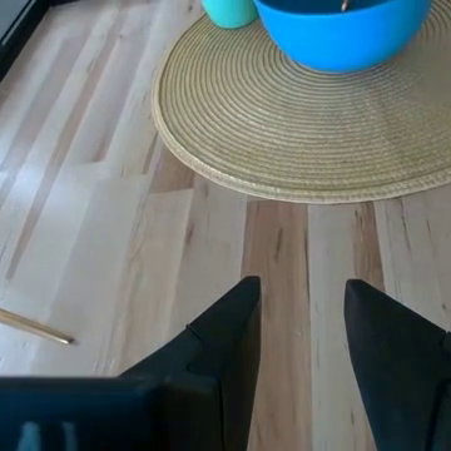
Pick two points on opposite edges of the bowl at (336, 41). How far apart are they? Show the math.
True size ≈ 11.6 cm
Opposite edges: (269, 36), (414, 36)
Size in the image = 414 - 269 = 145 px
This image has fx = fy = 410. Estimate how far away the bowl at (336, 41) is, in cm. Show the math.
Depth = focal length · true size / size in the image = 410 · 11.6 / 145 = 32.8 cm
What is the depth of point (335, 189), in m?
0.282
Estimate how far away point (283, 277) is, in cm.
25.4
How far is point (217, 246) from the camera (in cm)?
27.9
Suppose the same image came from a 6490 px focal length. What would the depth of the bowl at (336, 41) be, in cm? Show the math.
Depth = focal length · true size / size in the image = 6490 · 11.6 / 145 = 519.2 cm
